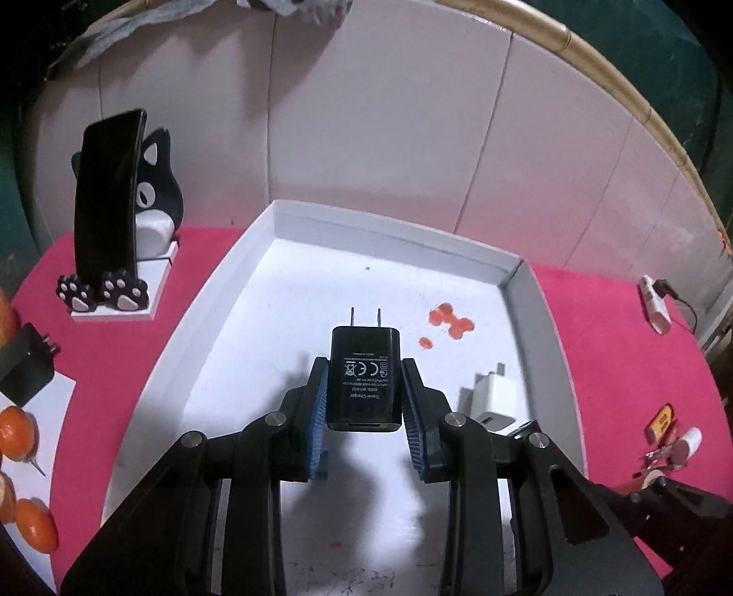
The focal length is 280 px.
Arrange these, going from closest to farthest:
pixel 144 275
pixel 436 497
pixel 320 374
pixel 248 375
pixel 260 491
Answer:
pixel 260 491 → pixel 320 374 → pixel 436 497 → pixel 248 375 → pixel 144 275

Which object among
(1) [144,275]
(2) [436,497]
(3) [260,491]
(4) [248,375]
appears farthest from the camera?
(1) [144,275]

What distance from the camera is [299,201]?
244 mm

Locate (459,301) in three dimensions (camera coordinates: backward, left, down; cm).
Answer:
(-24.7, -8.8, 0.1)

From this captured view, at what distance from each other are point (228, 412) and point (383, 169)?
0.761 ft

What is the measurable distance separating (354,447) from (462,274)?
0.634 ft

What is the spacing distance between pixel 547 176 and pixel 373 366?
28.3cm

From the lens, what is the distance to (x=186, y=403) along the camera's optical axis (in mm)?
145

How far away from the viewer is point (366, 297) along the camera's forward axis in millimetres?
232

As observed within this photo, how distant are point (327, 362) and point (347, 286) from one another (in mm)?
131

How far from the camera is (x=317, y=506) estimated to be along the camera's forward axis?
122mm

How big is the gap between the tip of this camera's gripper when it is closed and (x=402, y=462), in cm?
6.7

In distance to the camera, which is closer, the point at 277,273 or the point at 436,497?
the point at 436,497

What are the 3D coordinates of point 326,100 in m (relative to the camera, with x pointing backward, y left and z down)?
(-0.190, 0.030, -0.165)

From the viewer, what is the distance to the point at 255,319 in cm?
20.0

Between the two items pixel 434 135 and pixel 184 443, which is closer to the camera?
pixel 184 443

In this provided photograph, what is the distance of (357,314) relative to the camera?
219 mm

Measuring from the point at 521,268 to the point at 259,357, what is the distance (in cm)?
24.6

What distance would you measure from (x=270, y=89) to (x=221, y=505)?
0.293m

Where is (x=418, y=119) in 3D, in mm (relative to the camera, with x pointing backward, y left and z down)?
(-205, -49, -156)

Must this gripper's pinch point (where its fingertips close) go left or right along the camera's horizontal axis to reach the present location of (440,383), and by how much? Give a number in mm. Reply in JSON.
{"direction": "right", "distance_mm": 55}

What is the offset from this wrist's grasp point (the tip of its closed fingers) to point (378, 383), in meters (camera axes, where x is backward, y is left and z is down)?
(0.025, -0.006, -0.003)

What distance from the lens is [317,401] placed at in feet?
0.296

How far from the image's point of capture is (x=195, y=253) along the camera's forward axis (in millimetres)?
237

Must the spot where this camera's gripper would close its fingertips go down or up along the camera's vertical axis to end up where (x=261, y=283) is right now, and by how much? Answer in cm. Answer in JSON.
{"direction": "up", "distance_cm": 5.0}

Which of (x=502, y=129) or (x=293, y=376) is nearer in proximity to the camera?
(x=293, y=376)

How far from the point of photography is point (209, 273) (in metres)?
0.224
